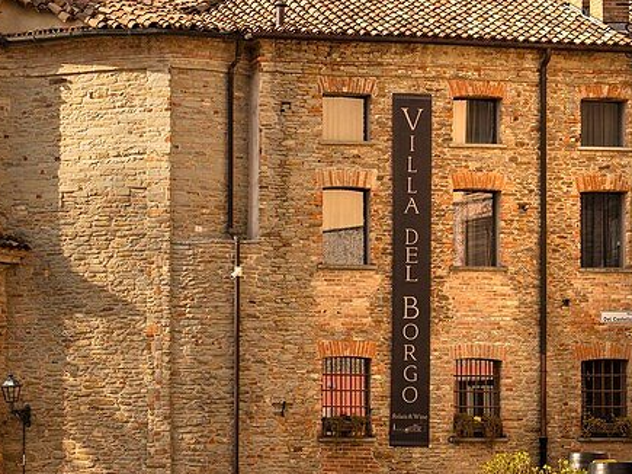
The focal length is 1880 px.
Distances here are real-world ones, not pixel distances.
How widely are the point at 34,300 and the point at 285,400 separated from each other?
4.69 m

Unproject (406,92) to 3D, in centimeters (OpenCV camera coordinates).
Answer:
(158, -255, 3341)

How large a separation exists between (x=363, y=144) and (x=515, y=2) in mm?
4596

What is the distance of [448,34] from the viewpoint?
33.5m

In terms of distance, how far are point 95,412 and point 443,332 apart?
6.26 m

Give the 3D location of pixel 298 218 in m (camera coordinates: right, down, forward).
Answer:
(-0.31, -0.32, 32.86)

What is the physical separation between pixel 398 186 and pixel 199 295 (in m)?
4.07

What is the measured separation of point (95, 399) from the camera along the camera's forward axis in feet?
105

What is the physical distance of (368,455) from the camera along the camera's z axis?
32.6 meters

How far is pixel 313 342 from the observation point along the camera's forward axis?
32860 millimetres

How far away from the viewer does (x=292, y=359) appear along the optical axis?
32646mm

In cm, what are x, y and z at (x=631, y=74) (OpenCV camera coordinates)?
(559, -290, 3415)

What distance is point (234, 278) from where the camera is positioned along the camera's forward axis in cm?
3244

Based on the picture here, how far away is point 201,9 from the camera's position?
33.4m

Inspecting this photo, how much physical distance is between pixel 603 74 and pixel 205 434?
9.59 metres

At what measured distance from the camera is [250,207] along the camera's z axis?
108 ft

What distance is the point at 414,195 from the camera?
33.4 metres

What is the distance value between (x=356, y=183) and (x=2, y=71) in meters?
6.55
